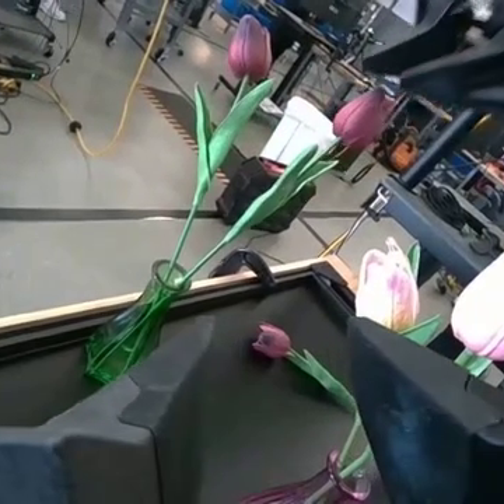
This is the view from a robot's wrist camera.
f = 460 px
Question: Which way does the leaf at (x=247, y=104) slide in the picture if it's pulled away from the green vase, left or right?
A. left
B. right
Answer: B

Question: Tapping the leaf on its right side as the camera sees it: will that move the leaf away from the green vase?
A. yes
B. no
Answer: B

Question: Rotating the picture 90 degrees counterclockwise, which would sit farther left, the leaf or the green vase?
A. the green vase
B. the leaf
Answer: B

